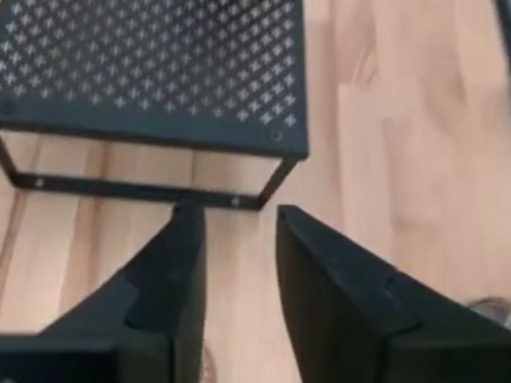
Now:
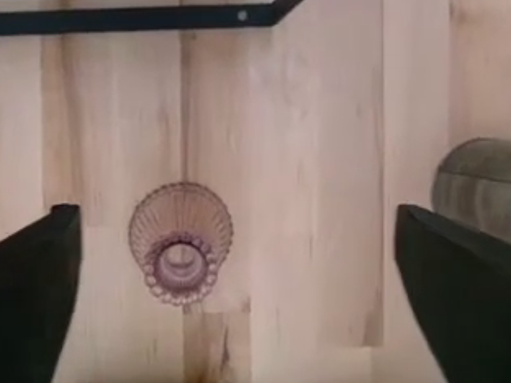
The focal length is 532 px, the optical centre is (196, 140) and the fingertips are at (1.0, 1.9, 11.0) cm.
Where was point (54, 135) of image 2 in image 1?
[75, 277]
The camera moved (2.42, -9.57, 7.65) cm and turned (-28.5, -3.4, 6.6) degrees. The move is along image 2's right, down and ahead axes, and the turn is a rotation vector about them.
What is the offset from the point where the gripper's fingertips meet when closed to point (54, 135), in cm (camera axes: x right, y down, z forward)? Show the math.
In image 1: (75, 277)
Lens distortion: small
With the camera's turn undone = (75, 277) rotated by (28.5, 3.4, -6.6) degrees = (110, 18)
Shift in y = 18 - 135 = -117 px
Pixels from centre = 18 - 140 = -122 px
Depth = (focal length * move down - pixels from centre * move ahead) / shift = (532 * (-9.57) - (-122) * 7.65) / (-117) = (-5091.24 - (-933.3)) / (-117) = -4157.94 / (-117) = 35.5 cm
Right of the camera = (x - centre x) * depth / focal length = (54 - 196) * 35.5 / 532 = -9.5 cm
Down from the camera = (y - centre y) * depth / focal length = (135 - 140) * 35.5 / 532 = -0.3 cm
Offset = (right, down, depth) - fingertips = (-9.5, -0.3, 35.5) - (1.0, 1.9, 11.0) = (-10.5, -2.2, 24.5) cm
Between the fingers? no
